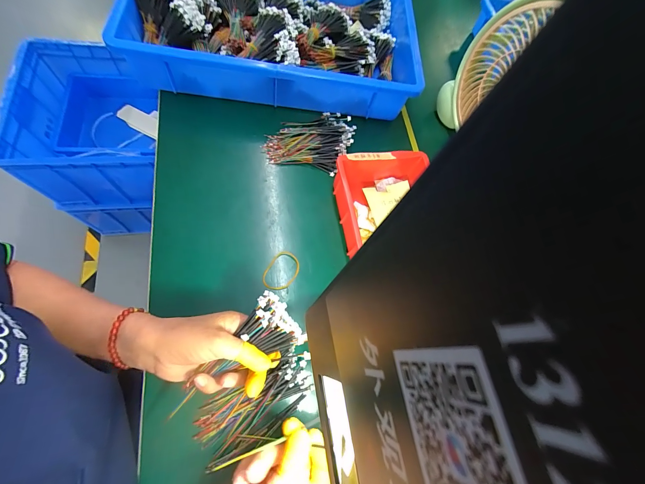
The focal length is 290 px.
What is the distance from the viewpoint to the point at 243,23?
0.474m

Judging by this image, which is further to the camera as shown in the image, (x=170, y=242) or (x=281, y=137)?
(x=281, y=137)

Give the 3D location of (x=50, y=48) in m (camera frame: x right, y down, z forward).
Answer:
(-0.740, -0.526, 0.782)

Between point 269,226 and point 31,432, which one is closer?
point 31,432

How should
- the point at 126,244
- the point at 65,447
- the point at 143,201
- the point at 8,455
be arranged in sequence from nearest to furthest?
the point at 8,455 → the point at 65,447 → the point at 143,201 → the point at 126,244

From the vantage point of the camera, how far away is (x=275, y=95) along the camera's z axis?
456 mm

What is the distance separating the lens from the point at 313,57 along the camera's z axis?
47.8 cm

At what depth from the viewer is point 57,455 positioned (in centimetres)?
20.2

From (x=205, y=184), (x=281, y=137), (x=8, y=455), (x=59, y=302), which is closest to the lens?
(x=8, y=455)

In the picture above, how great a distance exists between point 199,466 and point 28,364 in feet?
0.600

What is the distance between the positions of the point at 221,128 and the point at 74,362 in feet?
1.152

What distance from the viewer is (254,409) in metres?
0.306

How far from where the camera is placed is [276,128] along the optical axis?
1.518 feet

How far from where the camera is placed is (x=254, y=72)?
0.408 meters

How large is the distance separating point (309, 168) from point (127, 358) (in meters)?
0.329

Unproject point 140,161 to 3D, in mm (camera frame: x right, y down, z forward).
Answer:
(-464, -206, 731)

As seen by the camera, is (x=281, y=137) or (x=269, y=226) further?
(x=281, y=137)

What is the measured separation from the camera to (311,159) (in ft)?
1.476

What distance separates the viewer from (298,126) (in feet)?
1.524

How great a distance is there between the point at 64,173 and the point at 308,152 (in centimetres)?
70.0

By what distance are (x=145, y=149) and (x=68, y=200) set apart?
0.959 ft

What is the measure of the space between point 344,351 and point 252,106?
411mm

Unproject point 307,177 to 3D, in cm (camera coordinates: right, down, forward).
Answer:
(-2.3, -9.9, 43.9)
